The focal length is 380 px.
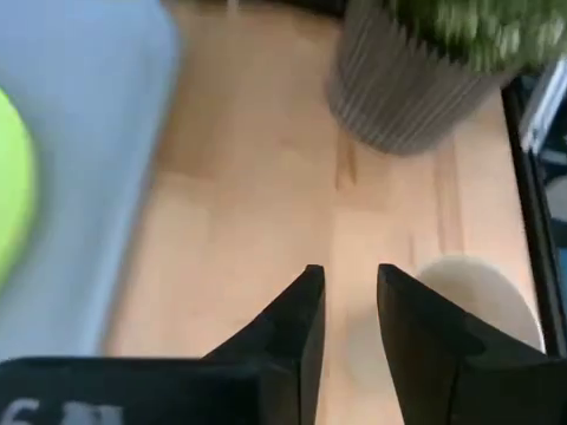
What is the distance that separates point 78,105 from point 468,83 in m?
0.27

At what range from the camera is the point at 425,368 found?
67 mm

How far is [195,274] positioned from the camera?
0.857 ft

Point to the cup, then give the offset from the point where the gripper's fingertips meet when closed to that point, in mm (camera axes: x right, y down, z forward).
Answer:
(488, 300), offset (91, 27, 87)

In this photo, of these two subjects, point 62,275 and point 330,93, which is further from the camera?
point 330,93

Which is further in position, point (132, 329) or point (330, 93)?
point (330, 93)

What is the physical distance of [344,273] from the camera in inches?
11.13

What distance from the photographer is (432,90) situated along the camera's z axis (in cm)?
25.2

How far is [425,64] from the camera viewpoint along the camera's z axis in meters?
0.24

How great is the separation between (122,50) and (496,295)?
321mm

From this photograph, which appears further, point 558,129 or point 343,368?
point 558,129

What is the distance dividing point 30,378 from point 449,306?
69 millimetres

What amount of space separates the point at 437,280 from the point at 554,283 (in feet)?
0.60

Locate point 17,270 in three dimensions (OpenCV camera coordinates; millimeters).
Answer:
(-160, 35, 242)

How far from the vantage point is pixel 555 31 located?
0.20 meters

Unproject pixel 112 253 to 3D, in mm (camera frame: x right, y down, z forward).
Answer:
(-101, 24, 235)

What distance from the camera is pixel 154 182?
28.1 cm

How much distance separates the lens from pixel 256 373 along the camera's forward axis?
3.5 centimetres
